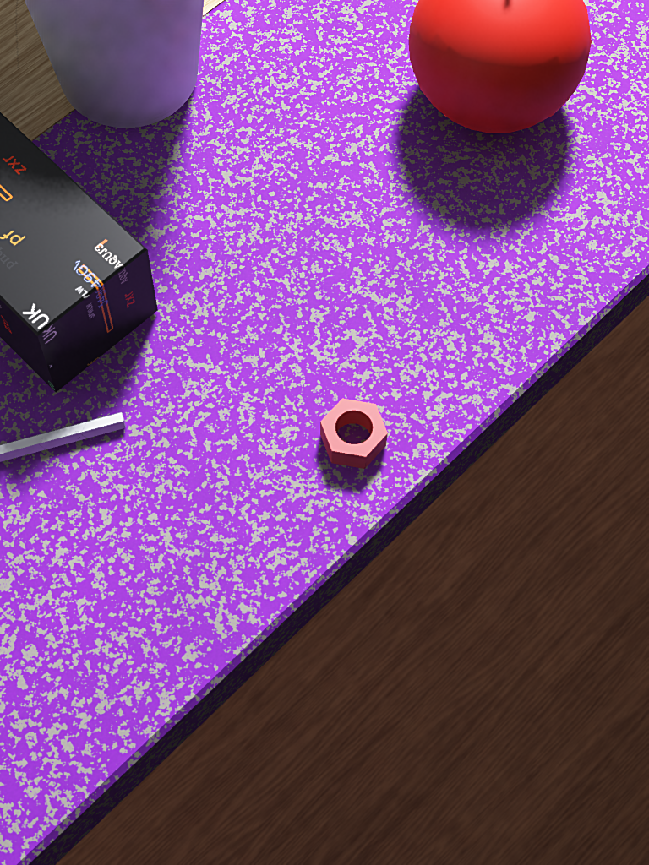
[request] Please report the distance between the lens and the nut at <355, 416>. Report lengths in cm. Just the number.
[reply] 51
[request] Please report the distance between the lens and pixel <641, 323>. Report lengths in cm. Just the number.
[reply] 129
[request] Please report the distance between the lens and pixel <8, 185>. Report lengths in cm. Just the number.
[reply] 50
[request] Please report the distance between the lens and pixel <34, 32>. Report lengths in cm. Just the number.
[reply] 58
[request] Please report the distance between the lens and pixel <515, 98>. Report lengths in cm. Just the number.
[reply] 52
[request] Please report the distance between the lens and pixel <344, 421>. Report lengths in cm. Just the number.
[reply] 51
[request] At what distance from the camera does pixel <570, 418> appear in cm? Just the number.
[reply] 125
[request] Where along the depth axis is pixel <253, 606>, counting from the camera in cm? Just the number.
[reply] 48
